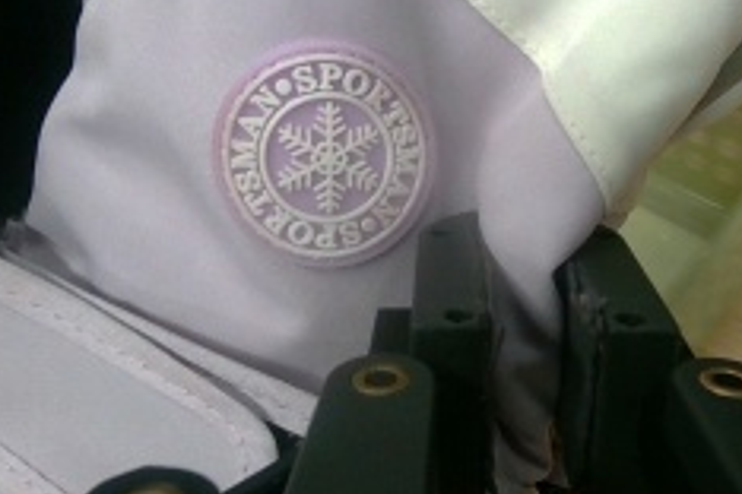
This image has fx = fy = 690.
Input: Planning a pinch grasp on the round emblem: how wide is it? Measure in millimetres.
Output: 28
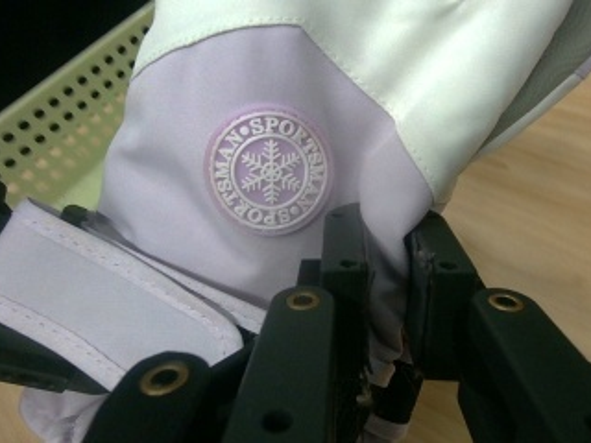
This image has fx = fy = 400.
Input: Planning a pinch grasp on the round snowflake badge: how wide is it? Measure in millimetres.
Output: 29
